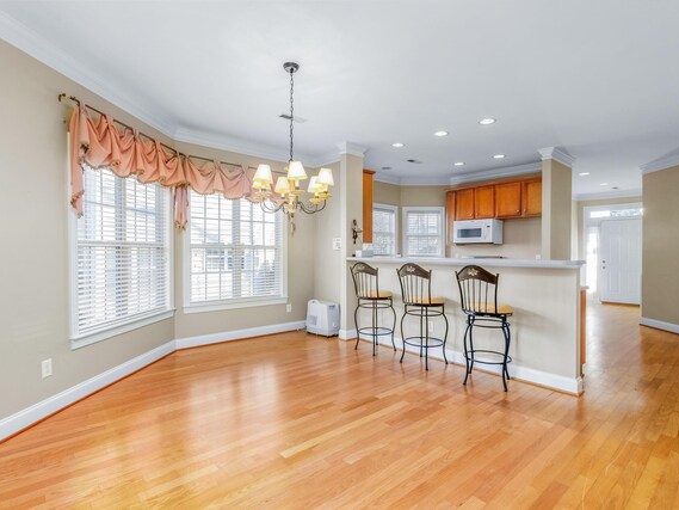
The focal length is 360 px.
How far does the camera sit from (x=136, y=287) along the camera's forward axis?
3.61m

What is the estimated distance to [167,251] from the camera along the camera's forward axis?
4083 mm

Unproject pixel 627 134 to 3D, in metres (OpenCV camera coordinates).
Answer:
(3.43, -1.44, 4.26)

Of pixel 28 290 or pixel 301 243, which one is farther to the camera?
pixel 301 243

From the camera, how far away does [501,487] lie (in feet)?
5.95

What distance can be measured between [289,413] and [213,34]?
268 cm

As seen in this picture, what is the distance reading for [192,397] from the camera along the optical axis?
295cm

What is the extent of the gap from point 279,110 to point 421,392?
2982 millimetres

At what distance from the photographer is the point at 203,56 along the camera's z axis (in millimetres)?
2663

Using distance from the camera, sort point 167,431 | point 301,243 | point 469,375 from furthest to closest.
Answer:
point 301,243 → point 469,375 → point 167,431

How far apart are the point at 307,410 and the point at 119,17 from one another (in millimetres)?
2896

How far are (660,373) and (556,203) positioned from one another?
2447 mm

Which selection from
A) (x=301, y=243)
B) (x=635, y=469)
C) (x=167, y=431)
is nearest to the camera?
(x=635, y=469)

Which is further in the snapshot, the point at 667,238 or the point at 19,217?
the point at 667,238

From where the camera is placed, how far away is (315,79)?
2.98 m

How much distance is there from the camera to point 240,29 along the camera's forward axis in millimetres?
2328

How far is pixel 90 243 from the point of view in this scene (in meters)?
3.02

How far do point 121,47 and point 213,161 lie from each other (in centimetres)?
188

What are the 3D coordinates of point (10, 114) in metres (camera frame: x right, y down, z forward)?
(-2.12, -0.91, 2.33)

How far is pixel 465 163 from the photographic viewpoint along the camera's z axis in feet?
19.1

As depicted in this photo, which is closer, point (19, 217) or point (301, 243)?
point (19, 217)

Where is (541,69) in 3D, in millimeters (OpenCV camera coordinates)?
(1582, -1450, 2805)

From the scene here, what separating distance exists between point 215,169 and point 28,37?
82.0 inches
